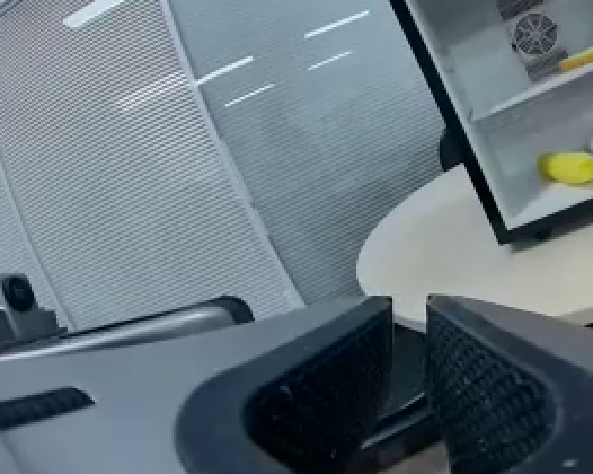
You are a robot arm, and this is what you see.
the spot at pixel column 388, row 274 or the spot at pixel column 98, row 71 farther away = spot at pixel column 98, row 71
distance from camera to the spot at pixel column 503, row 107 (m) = 0.41
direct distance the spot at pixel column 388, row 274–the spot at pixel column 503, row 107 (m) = 0.38
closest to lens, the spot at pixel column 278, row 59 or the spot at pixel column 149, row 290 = spot at pixel column 278, row 59
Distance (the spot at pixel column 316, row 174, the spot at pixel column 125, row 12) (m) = 1.17
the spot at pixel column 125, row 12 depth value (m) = 1.37
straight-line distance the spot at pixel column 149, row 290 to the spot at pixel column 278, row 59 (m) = 1.19
